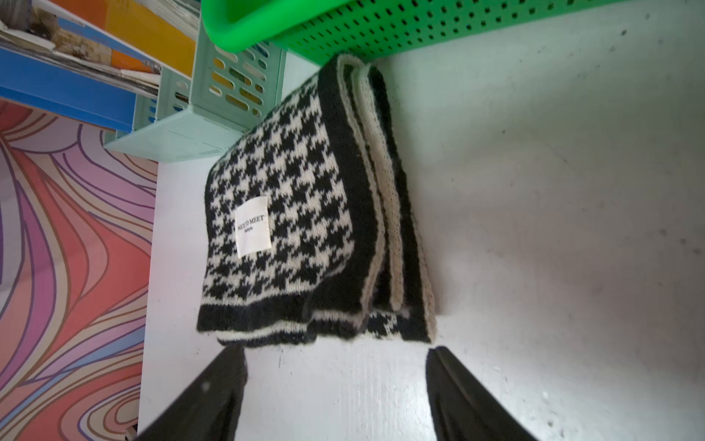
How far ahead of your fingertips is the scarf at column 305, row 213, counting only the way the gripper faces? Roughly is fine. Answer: 100 millimetres
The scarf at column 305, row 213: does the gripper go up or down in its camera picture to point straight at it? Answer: Up
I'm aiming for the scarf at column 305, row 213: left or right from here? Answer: Left
